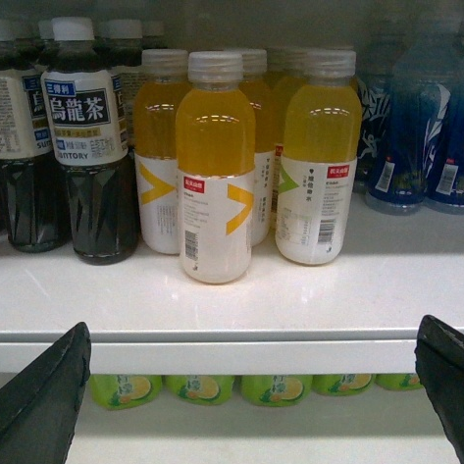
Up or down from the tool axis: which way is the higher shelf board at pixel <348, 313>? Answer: For pointing at the higher shelf board at pixel <348, 313>, the required vertical shift in the tool frame is down.
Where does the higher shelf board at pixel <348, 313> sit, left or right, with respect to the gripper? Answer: It's right for the higher shelf board at pixel <348, 313>.
